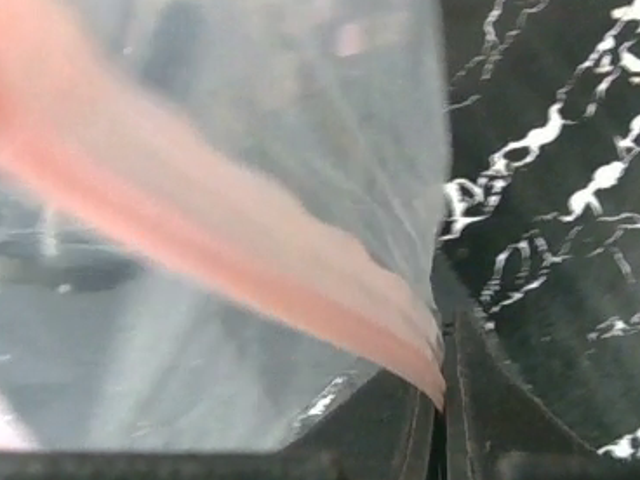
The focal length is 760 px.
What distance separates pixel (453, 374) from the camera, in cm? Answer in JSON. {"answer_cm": 10.3}
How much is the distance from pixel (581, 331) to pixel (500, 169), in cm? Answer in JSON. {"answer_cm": 8.1}
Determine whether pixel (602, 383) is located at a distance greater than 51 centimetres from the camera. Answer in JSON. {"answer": false}
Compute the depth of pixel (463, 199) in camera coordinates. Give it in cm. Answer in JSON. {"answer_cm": 34.9}
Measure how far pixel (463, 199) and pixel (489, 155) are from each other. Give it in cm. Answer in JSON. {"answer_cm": 2.5}
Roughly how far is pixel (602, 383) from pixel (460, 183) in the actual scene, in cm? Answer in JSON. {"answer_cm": 11.1}
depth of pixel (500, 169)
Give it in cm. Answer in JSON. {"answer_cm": 33.4}
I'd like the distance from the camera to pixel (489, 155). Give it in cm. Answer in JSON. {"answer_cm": 33.6}
